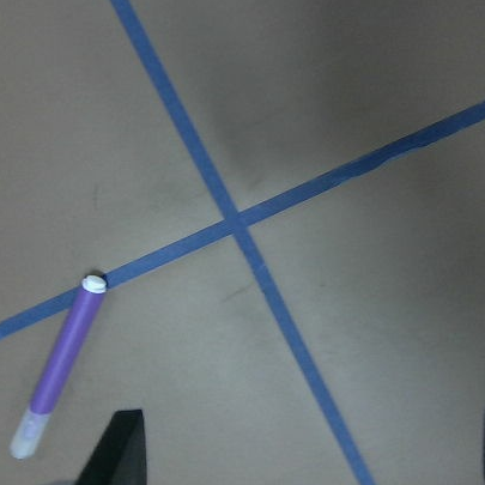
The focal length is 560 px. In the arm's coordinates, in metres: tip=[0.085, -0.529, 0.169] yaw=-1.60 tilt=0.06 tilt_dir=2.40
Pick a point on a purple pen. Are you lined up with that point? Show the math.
Purple pen: at (92, 289)
Where the gripper would land: (301, 265)
Error right in the image ≈ -0.127 m
Error up in the image ≈ -0.011 m
Image right, in the arm's axes = (cos(yaw), sin(yaw)) = (cos(-1.60), sin(-1.60)) = (-0.029, -1.000)
Image up, in the arm's axes = (-sin(yaw), cos(yaw)) = (1.000, -0.029)
Move = error right × image right + error up × image up = -0.127 × (-0.029, -1.000) + (-0.011) × (1.000, -0.029) = (-0.007, 0.127) m
Target = tip + move = (0.085, -0.529) + (-0.007, 0.127) = (0.078, -0.402) m
Distance to move = √((-0.007)² + 0.127²) = 0.127 m
Lined up (within 0.02 m)? 0.127 ≥ 0.02, so no
